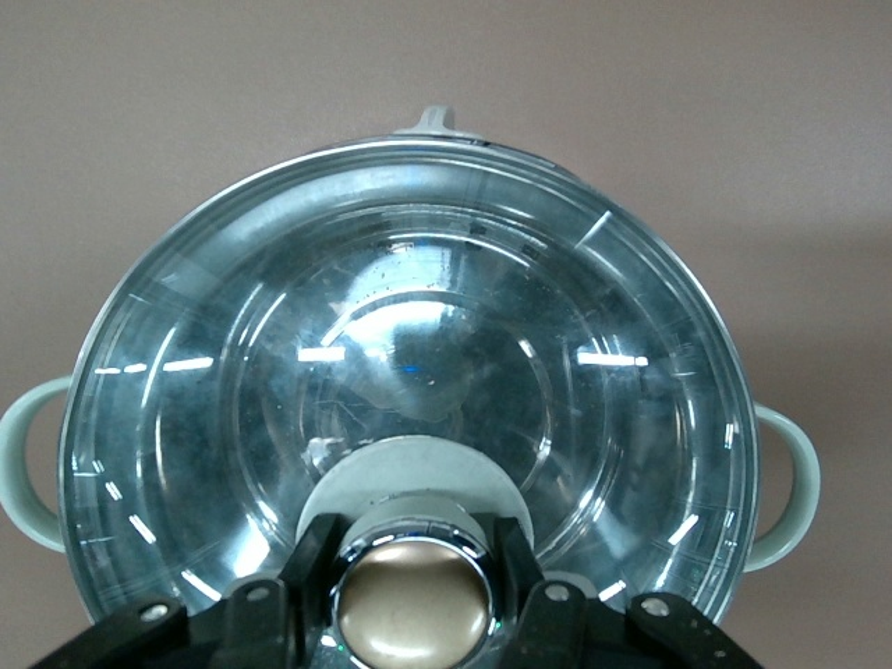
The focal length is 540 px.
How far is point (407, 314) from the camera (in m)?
0.181
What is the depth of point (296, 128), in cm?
29.6
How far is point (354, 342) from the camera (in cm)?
18.2
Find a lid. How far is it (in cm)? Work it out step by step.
Position in the image: (372, 291)
Edges: (75, 375), (742, 375)
Size in the image = 742 - 75 = 667 px
Real size ~ 20.5 cm
Distance = focal length * real size / size in the image = 540 * 20.5 / 667 = 16.6 cm
